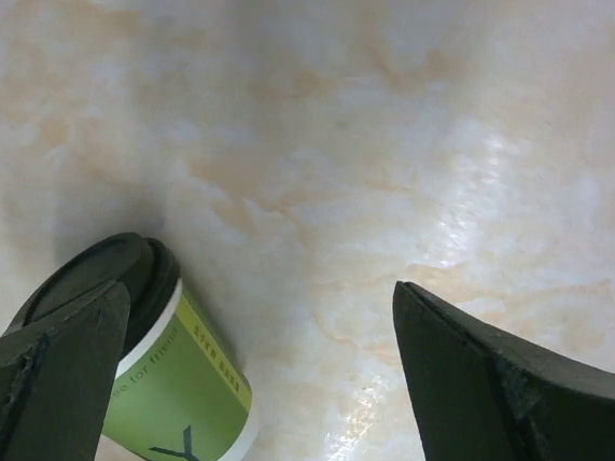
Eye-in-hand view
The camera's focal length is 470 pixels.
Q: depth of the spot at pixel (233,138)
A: It's about 21.8 cm away.
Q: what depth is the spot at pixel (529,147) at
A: 22.0 cm.
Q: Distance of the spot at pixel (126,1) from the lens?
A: I'd estimate 19.1 cm.
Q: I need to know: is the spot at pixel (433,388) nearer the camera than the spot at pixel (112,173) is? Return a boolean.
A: True
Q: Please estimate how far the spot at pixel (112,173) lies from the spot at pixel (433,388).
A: That's roughly 18.1 cm.
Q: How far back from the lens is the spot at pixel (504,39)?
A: The spot at pixel (504,39) sits about 20.0 cm away.
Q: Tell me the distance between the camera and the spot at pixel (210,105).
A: Close to 21.1 cm.
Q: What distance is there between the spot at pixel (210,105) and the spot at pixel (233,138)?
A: Estimated: 1.8 cm.
